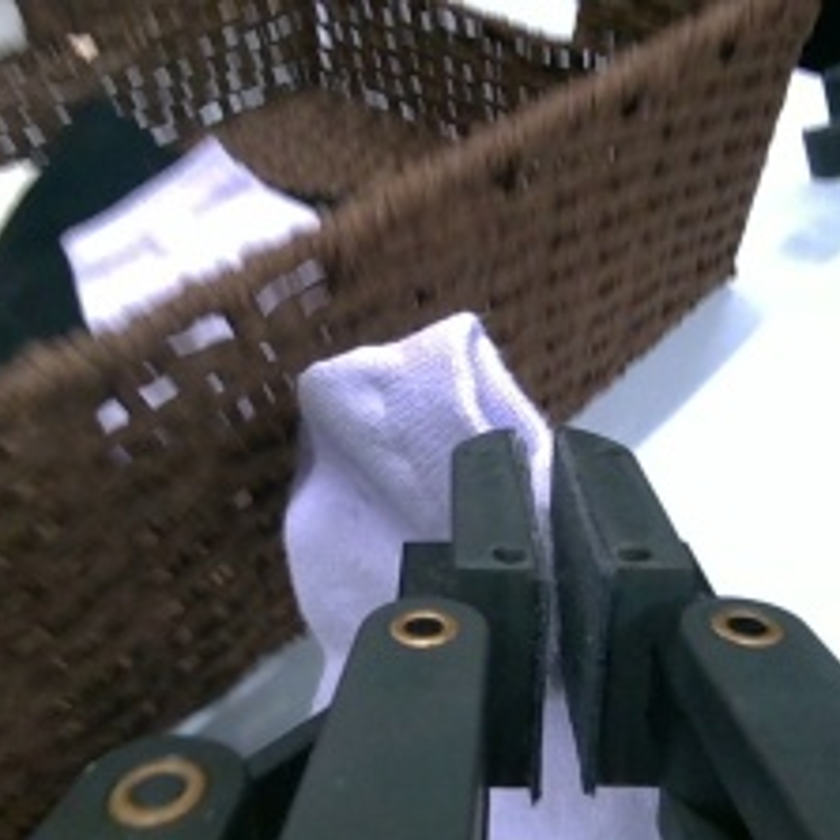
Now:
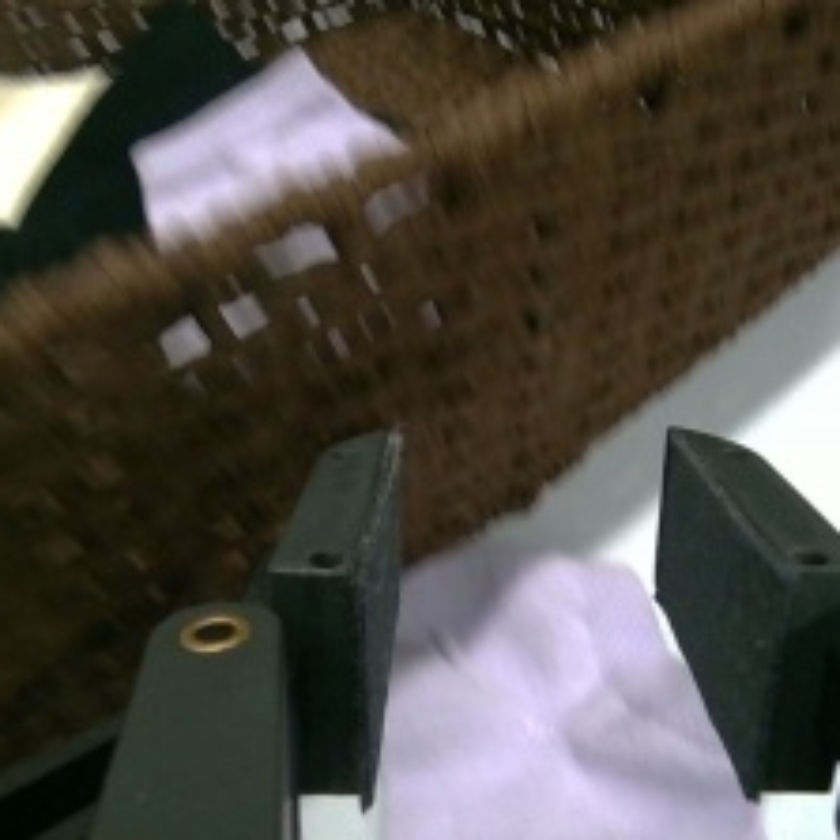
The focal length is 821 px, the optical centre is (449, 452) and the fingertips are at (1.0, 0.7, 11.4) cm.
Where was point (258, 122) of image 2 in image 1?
[178, 205]
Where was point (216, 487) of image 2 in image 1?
[147, 540]
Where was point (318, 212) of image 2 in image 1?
[214, 303]
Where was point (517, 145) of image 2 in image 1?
[384, 231]
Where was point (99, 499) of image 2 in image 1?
[43, 555]
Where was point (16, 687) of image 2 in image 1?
out of view
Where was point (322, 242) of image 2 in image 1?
[220, 326]
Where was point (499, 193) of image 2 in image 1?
[374, 272]
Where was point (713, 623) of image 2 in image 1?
[567, 618]
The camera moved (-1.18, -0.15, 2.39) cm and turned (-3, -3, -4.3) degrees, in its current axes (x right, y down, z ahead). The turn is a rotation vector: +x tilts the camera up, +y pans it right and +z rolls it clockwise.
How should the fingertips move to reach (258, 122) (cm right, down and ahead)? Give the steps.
In image 1: (178, 205)
Lens distortion: small, but the shift is too small to rely on once the turn is undone
Depth by eye ≈ 26.9 cm
Right of the camera = (x - centre x) * depth / focal length = (258 - 449) * 26.9 / 821 = -6.3 cm
Down from the camera = (y - centre y) * depth / focal length = (122 - 452) * 26.9 / 821 = -10.8 cm
From the fingertips = (right, down, depth) - fingertips = (-6.3, -10.8, 26.9) - (1.0, 0.7, 11.4) = (-7.3, -11.5, 15.5) cm
Would closing now pinch that exact spot? no
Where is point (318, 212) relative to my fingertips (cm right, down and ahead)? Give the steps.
In image 1: (214, 303)
Lens distortion: small
Corrected for the turn = (214, 303) rotated by (3, 3, 4.3) degrees = (271, 245)
Shift in x = 271 - 318 = -47 px
Pixels from centre = 271 - 449 = -178 px
Depth = (focal length * move right - pixels from centre * move ahead) / shift = (821 * (-1.18) - (-178) * 2.39) / (-47) = (-968.78 - (-425.42)) / (-47) = -543.36 / (-47) = 11.6 cm
Right of the camera = (x - centre x) * depth / focal length = (318 - 449) * 11.6 / 821 = -1.9 cm
Down from the camera = (y - centre y) * depth / focal length = (212 - 452) * 11.6 / 821 = -3.4 cm
From the fingertips = (right, down, depth) - fingertips = (-1.9, -3.4, 11.6) - (1.0, 0.7, 11.4) = (-2.9, -4.1, 0.2) cm
Would closing now pinch that exact spot? no
